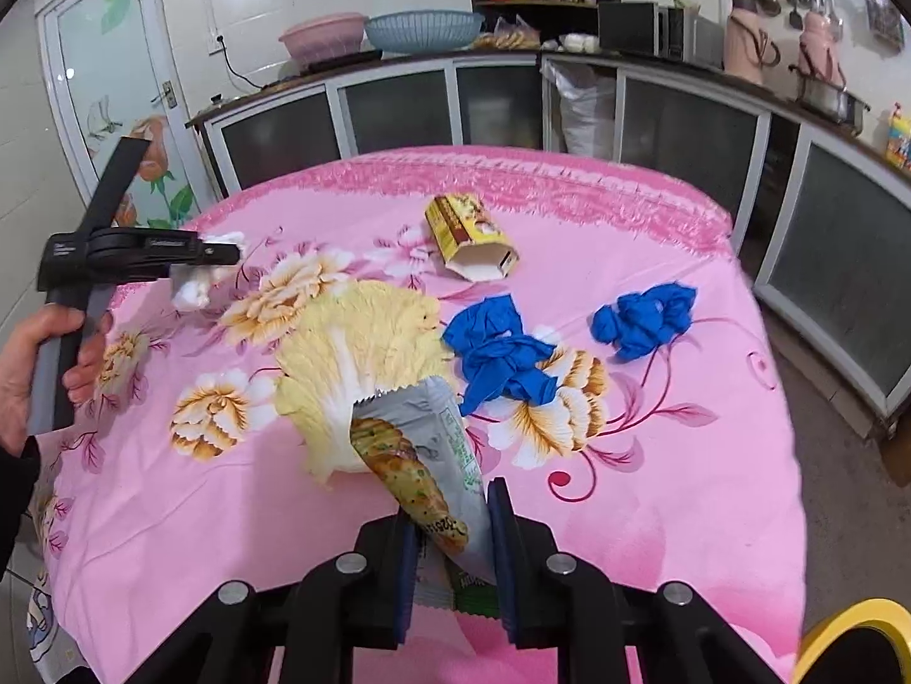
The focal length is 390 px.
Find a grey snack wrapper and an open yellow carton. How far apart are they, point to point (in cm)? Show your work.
Grey snack wrapper: pixel (428, 459), depth ≈ 9.9 cm
Open yellow carton: pixel (469, 234), depth ≈ 29.5 cm
Difference across the image ≈ 14.4 cm
Depth difference = 29.5 - 9.9 = 19.6 cm
Distance = √(difference across the image² + depth difference²) = √(14.4² + 19.6²) = 24.3 cm
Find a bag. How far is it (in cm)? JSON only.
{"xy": [195, 289], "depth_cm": 27.0}
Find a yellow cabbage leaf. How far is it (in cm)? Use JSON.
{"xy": [360, 339], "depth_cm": 27.5}
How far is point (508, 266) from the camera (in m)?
0.320
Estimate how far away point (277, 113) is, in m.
1.002
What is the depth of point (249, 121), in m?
0.972
